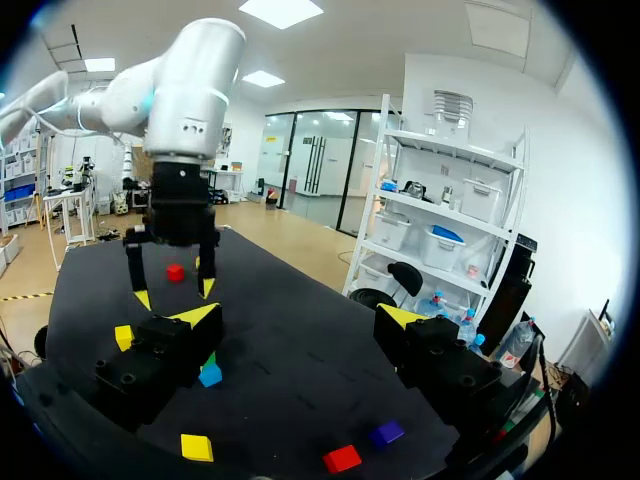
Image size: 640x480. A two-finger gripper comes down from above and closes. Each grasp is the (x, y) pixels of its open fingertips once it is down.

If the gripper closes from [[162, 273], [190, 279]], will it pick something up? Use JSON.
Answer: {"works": true}

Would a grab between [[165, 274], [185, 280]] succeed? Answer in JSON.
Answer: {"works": true}

